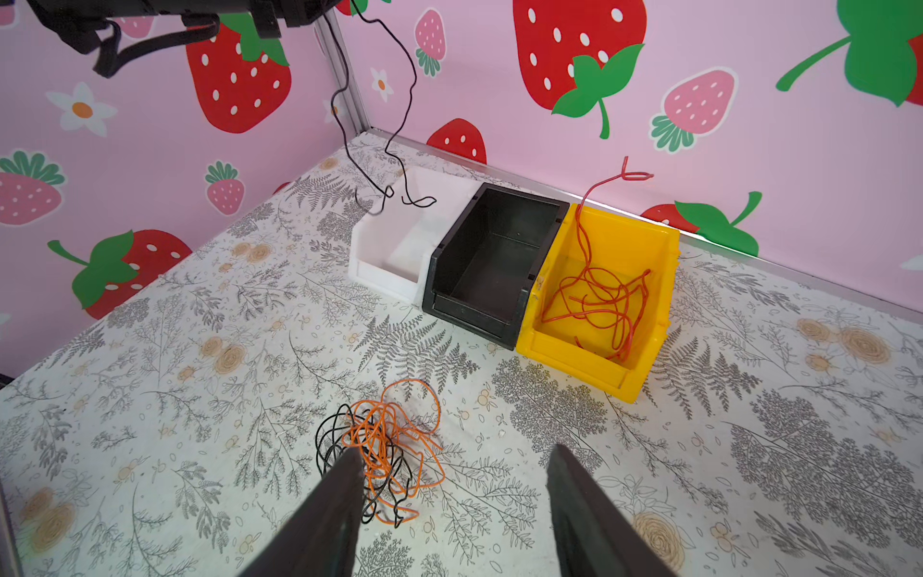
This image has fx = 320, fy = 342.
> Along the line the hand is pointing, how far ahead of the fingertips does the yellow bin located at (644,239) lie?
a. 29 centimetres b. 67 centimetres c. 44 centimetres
a
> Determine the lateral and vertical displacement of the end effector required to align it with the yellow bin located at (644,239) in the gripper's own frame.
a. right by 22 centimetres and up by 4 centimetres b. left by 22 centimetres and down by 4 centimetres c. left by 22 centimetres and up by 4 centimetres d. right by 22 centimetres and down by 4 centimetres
d
